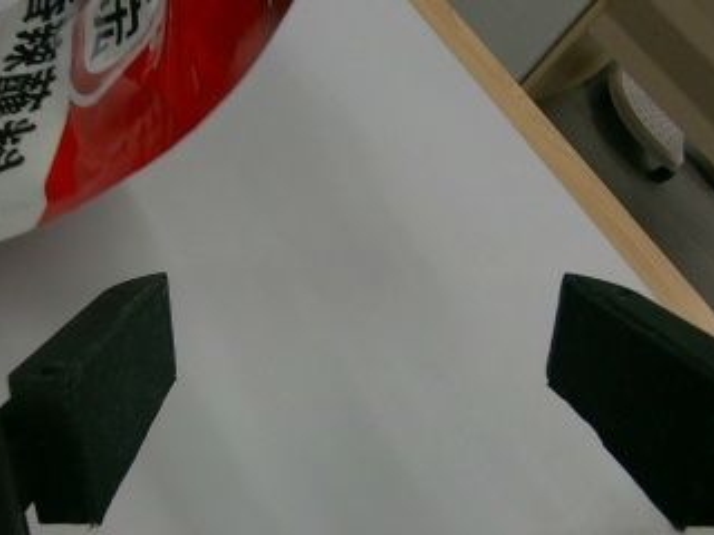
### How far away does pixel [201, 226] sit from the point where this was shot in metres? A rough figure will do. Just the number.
0.26

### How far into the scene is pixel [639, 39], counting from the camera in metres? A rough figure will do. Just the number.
1.23

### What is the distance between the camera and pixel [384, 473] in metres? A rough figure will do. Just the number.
0.24

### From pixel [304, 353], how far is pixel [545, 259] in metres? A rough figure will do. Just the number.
0.20

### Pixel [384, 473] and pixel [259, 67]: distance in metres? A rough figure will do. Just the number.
0.27

